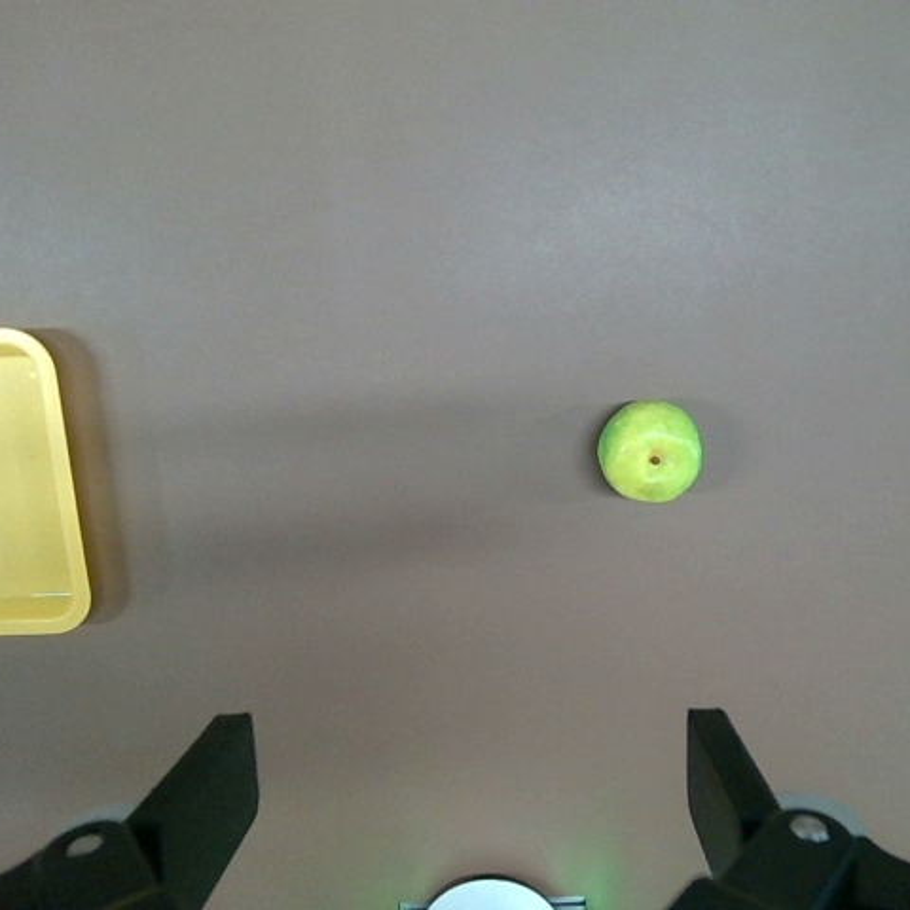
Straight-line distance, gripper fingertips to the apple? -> 420 millimeters.
